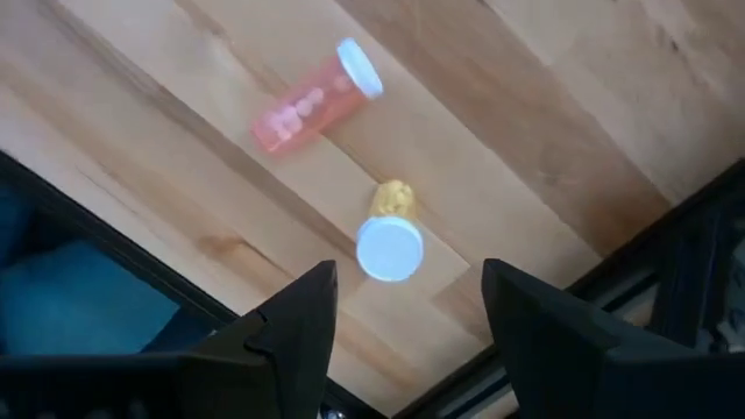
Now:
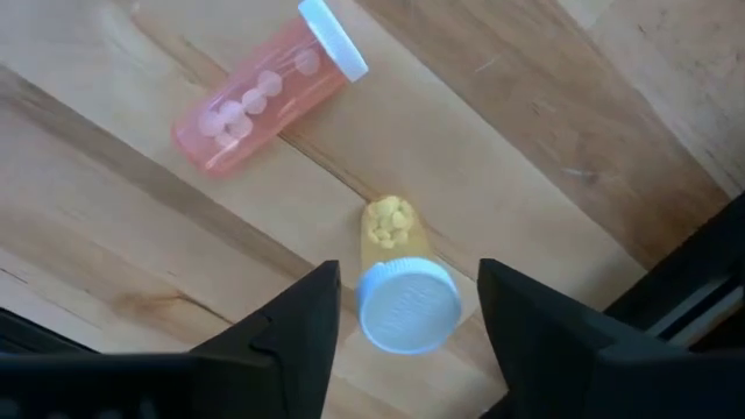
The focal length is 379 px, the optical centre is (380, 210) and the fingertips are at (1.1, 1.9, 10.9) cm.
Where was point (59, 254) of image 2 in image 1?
[167, 203]
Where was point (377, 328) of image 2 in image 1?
[367, 258]
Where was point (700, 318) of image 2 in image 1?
[637, 300]
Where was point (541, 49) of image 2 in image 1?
[516, 81]
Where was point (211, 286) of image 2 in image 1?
[264, 237]
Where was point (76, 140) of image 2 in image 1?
[187, 126]
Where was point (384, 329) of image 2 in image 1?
[370, 261]
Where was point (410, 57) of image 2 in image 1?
[417, 83]
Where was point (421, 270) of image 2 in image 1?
[397, 222]
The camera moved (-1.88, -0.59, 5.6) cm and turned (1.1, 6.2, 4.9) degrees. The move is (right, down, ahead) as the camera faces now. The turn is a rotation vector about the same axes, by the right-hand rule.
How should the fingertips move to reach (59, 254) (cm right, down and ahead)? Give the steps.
Same point in image 1: (167, 203)
Lens distortion: small
With the camera's turn undone = (167, 203) rotated by (-1.1, -6.2, -4.9) degrees = (110, 231)
Parallax in x = 110 - 59 = 51 px
Pixels from centre = 110 - 380 = -270 px
Depth = (focal length * move right - pixels from centre * move ahead) / parallax = (379 * (-1.88) - (-270) * 5.6) / 51 = (-712.52 - (-1512)) / 51 = 799.48 / 51 = 15.7 cm
Right of the camera ≈ -13.5 cm
Down from the camera ≈ 1.8 cm
Offset = (right, down, depth) - fingertips = (-13.5, 1.8, 15.7) - (1.1, 1.9, 10.9) = (-14.6, -0.1, 4.8) cm
Between the fingers? no
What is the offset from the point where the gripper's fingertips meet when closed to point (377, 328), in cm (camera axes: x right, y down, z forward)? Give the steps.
Same point in image 1: (367, 258)
Lens distortion: small
With the camera's turn undone = (367, 258) rotated by (-1.1, -6.2, -4.9) degrees = (330, 269)
Parallax in y = 269 - 328 = -59 px
Pixels from centre = 269 - 210 = 59 px
Depth = (focal length * move down - pixels from centre * move ahead) / parallax = (379 * (-0.59) - 59 * 5.6) / (-59) = (-223.61 - 330.4) / (-59) = -554.01 / (-59) = 9.4 cm
Right of the camera = (x - centre x) * depth / focal length = (377 - 380) * 9.4 / 379 = -0.1 cm
Down from the camera = (y - centre y) * depth / focal length = (328 - 210) * 9.4 / 379 = 2.9 cm
Offset = (right, down, depth) - fingertips = (-0.1, 2.9, 9.4) - (1.1, 1.9, 10.9) = (-1.2, 1.0, -1.5) cm
Between the fingers? yes
